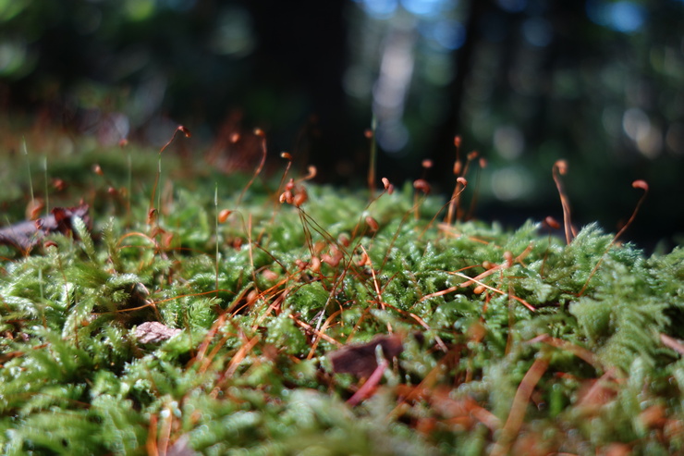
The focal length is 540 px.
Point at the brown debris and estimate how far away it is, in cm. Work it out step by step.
Pixel: (365, 355)
Endpoints: (333, 367), (400, 343)
Apparent size = √((400 - 333)² + (367 - 343)²) = 71 px
Real size ≈ 1.2 cm
Depth = focal length × real size / apparent size = 540 × 1.2 / 71 = 9.1 cm
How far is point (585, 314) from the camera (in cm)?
9.4
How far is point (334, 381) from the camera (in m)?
0.091
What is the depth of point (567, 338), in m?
0.095
